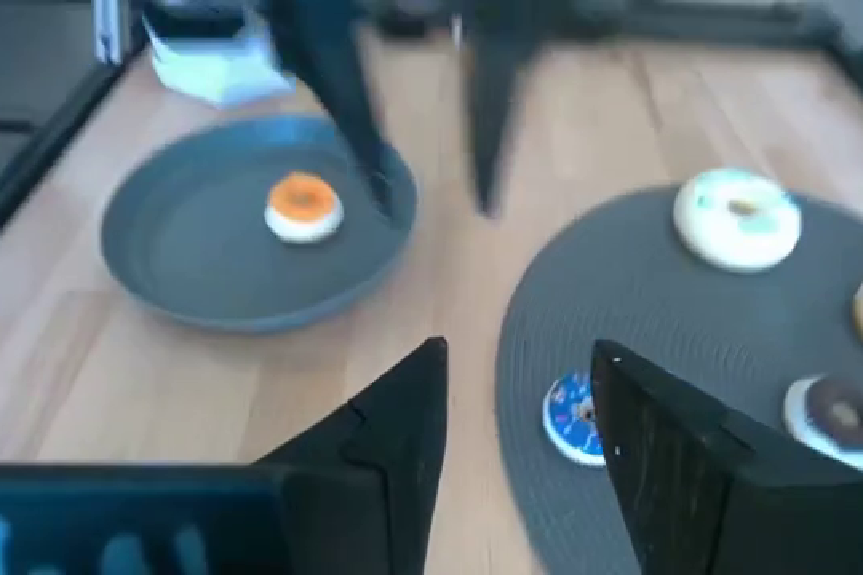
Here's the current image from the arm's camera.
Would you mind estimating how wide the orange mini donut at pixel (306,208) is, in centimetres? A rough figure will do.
5
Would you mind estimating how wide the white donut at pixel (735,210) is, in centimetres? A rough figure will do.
8
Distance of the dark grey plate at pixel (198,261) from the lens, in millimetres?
328
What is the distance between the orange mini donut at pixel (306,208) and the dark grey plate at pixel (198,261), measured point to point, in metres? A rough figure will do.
0.07
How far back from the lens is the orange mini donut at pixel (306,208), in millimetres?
338
